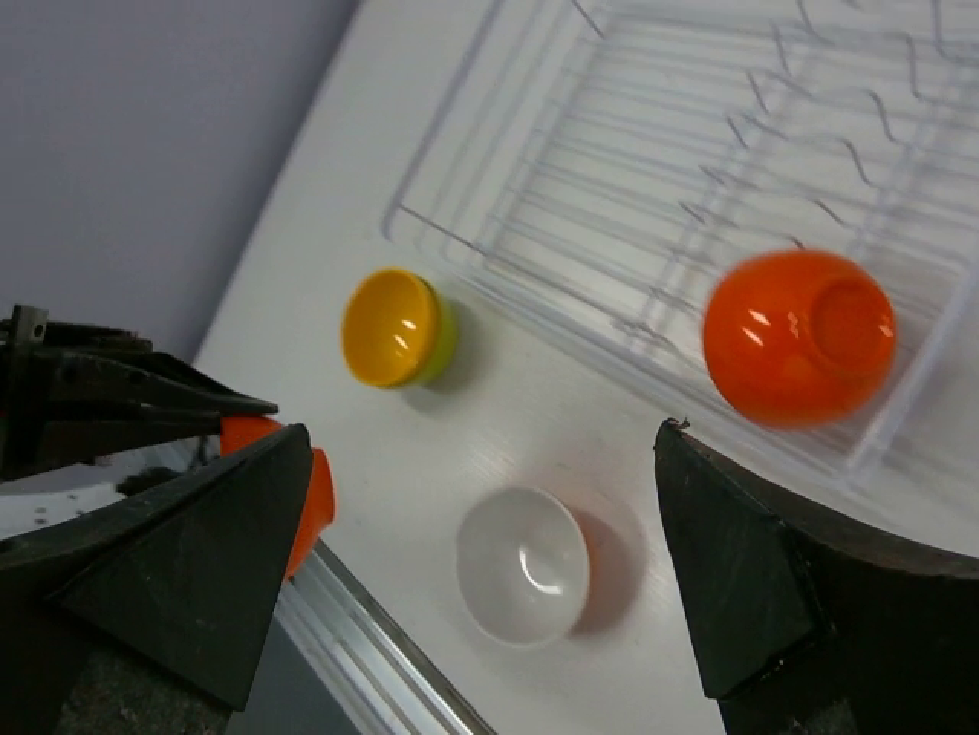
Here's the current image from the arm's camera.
[request] What's the distance from the claw tips to the rack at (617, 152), in millimetres? Tell me briefly.
[reply] The fingertips are 449 mm from the rack.
[request] How far is the orange bowl at (800, 328) from the end effector fingertips, in millimetres? Tell me briefly.
[reply] 234 mm in a straight line.
[request] Estimate the camera's range to the white-inside bowl at (522, 552). Report lengths in millimetres. Tell me briefly.
[reply] Estimated at 504 mm.
[request] lateral offset of the white-inside bowl at (522, 552) from the end effector's fingertips. Report lengths in millimetres. Tell me briefly.
[reply] That's 22 mm right.
